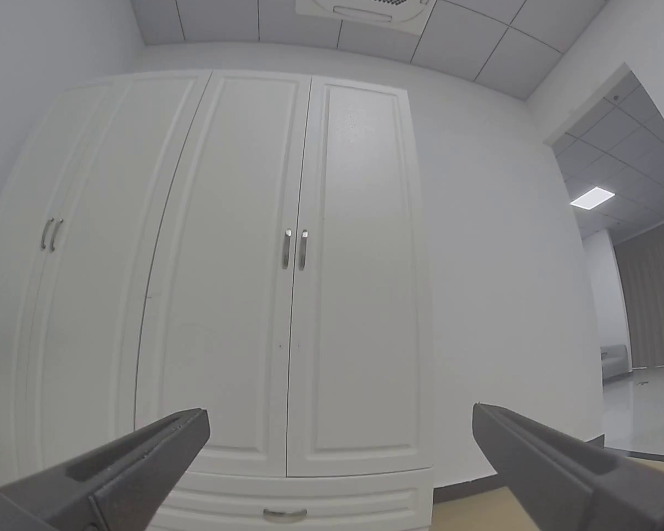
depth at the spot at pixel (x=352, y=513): 0.59 m
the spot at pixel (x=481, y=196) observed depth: 1.65 m
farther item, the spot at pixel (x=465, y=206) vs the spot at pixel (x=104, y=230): the spot at pixel (x=465, y=206)
